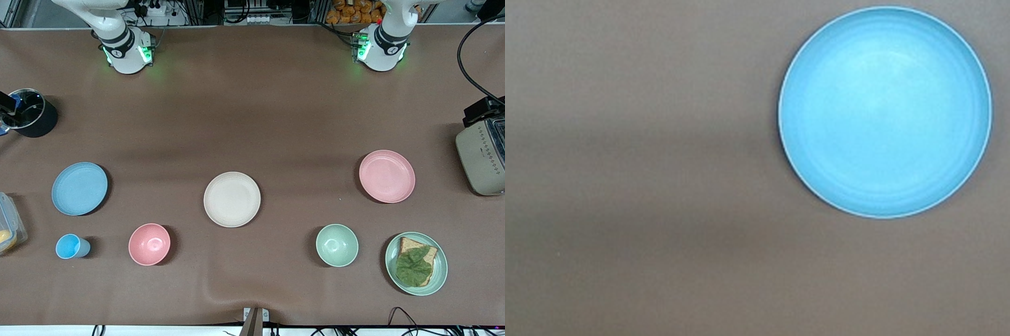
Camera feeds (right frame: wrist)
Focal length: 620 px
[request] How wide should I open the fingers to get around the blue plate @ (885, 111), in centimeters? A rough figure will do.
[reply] 20 centimeters.
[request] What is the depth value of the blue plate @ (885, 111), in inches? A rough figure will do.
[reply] 24 inches.
